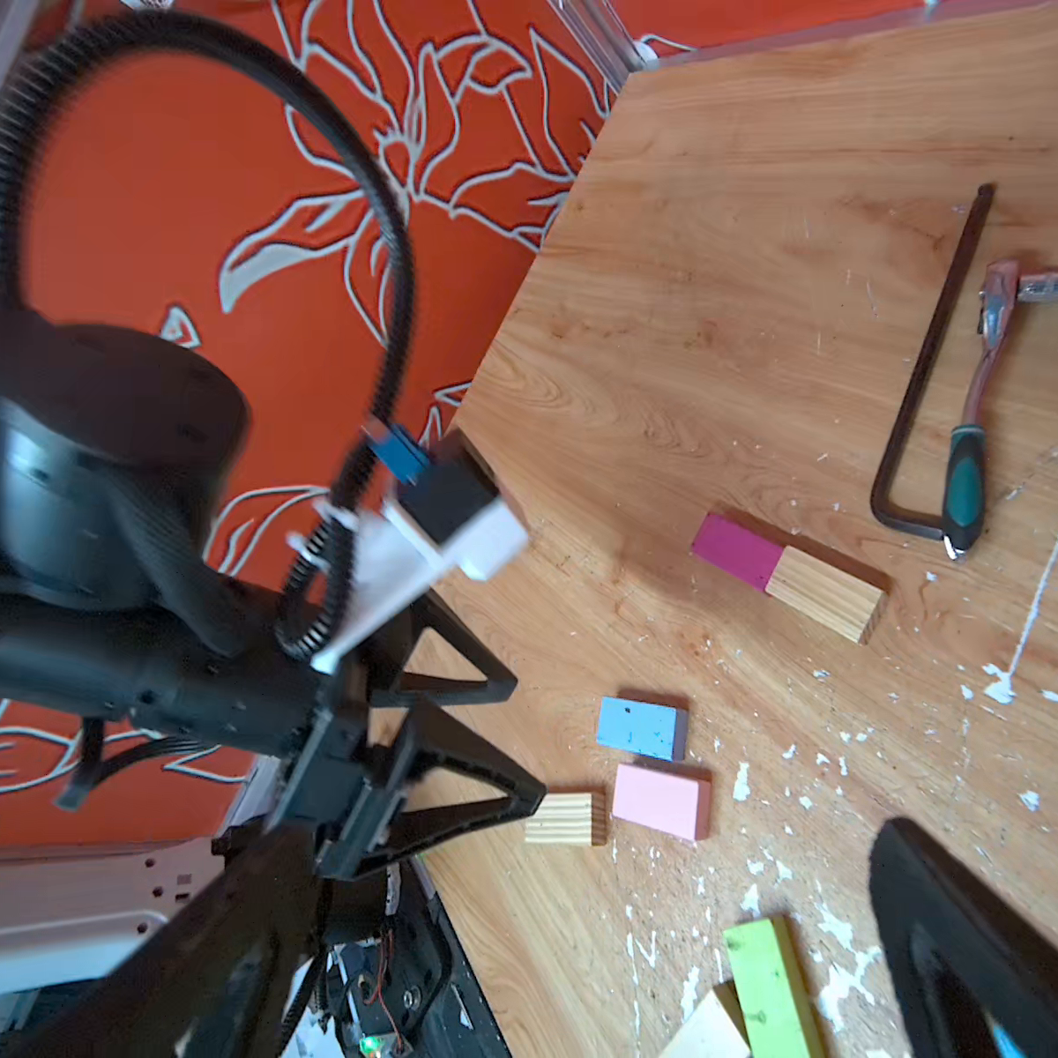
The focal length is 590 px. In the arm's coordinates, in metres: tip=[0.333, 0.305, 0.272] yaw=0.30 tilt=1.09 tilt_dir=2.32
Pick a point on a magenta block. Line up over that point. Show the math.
Magenta block: at (736, 548)
Spot straight below the gripper: (961, 843)
Offset right in the image ≈ -0.086 m
Offset up in the image ≈ 0.153 m
Image right, in the arm's axes = (cos(yaw), sin(yaw)) = (cos(0.30), sin(0.30)) = (0.955, 0.296)
Image up, in the arm's axes = (-sin(yaw), cos(yaw)) = (-0.296, 0.955)
Move = offset right × image right + offset up × image up = -0.086 × (0.955, 0.296) + 0.153 × (-0.296, 0.955) = (-0.127, 0.121) m
Goal = tip + move = (0.333, 0.305) + (-0.127, 0.121) = (0.206, 0.426) m
Length of the move = √((-0.127)² + 0.121²) = 0.175 m
Already lined up (within 0.02 m)? 0.175 ≥ 0.02, so no
